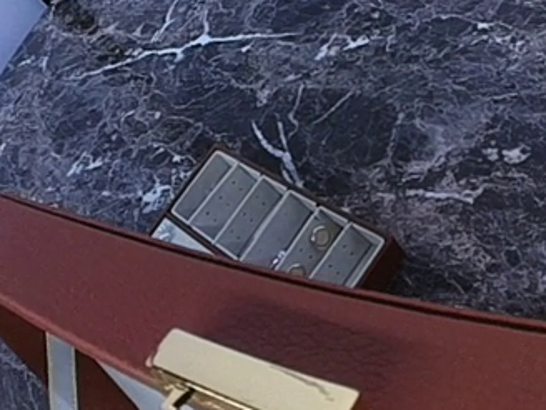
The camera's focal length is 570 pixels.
Input: Guess how far the surface at (486, 240) is from the lens.
Output: about 29.6 centimeters
Input: Calculate the distance from the surface at (393, 322) to the surface at (458, 135).
Output: about 27.5 centimeters
Input: Work out whether the surface at (503, 217) or the surface at (393, 322) is the more distant one.
Output: the surface at (503, 217)
Input: depth of the surface at (435, 157)
Output: about 33.6 centimeters
